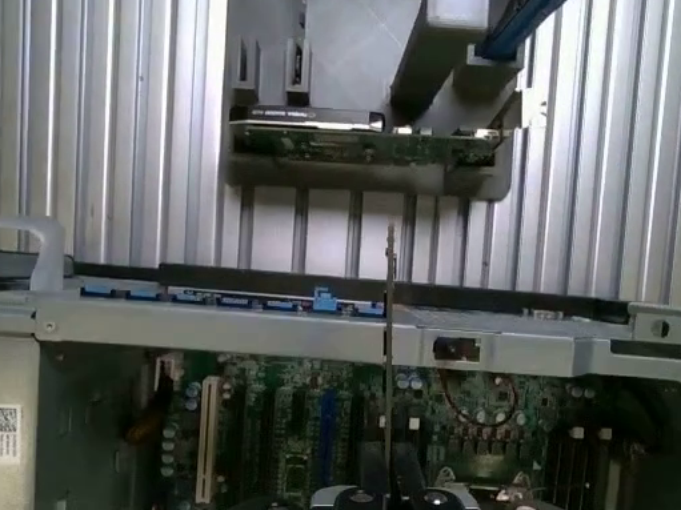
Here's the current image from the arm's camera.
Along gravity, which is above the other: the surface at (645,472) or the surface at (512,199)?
The surface at (645,472).
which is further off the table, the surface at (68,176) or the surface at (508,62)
The surface at (508,62).
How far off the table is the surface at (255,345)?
16.9 centimetres.
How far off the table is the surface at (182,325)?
16.9 centimetres.
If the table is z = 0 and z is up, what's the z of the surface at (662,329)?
15.1 centimetres.
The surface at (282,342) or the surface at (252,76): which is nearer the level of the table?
The surface at (252,76).
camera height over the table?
38.4 centimetres.
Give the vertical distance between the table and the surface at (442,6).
14.6 centimetres.
